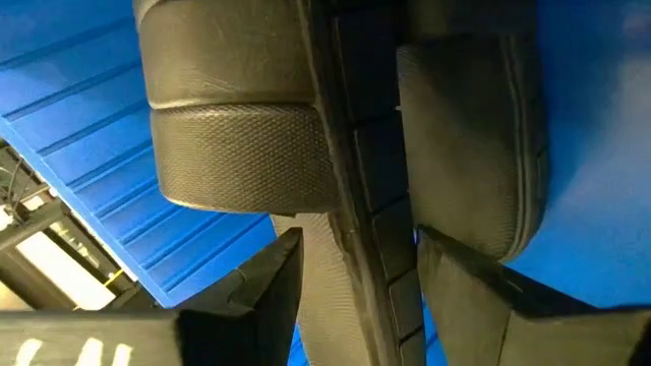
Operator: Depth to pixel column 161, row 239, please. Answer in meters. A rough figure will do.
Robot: The distance from the camera to pixel column 161, row 239 is 0.32 meters.
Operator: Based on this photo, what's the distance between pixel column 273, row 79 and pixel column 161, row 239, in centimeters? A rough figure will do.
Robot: The 3D distance between pixel column 273, row 79 and pixel column 161, row 239 comes to 30 centimeters.
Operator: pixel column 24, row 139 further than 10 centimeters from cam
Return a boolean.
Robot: True
